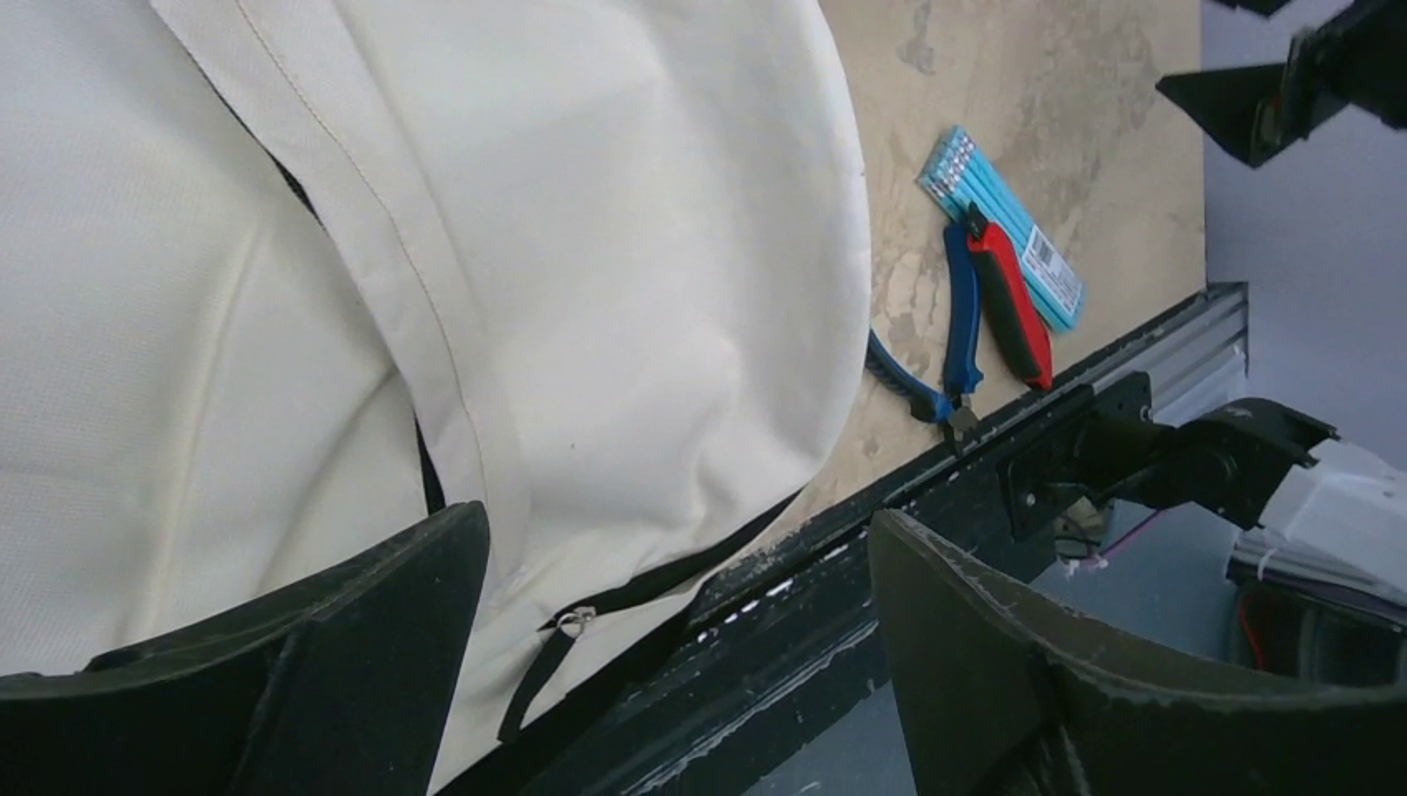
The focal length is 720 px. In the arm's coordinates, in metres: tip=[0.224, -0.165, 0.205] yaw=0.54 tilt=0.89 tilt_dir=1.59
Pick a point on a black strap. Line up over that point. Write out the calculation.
Black strap: pixel (652, 584)
Going straight down, the gripper lands at: (521, 448)
Offset right in the image ≈ 0.073 m
Offset up in the image ≈ -0.074 m
Image right, in the arm's axes = (cos(yaw), sin(yaw)) = (cos(0.54), sin(0.54)) = (0.858, 0.514)
Image up, in the arm's axes = (-sin(yaw), cos(yaw)) = (-0.514, 0.858)
Move = offset right × image right + offset up × image up = 0.073 × (0.858, 0.514) + (-0.074) × (-0.514, 0.858) = (0.101, -0.026) m
Goal = tip + move = (0.224, -0.165) + (0.101, -0.026) = (0.325, -0.191) m
Length of the move = √(0.101² + (-0.026)²) = 0.104 m
Lined up to begin with (within 0.02 m)? 0.104 ≥ 0.02, so no
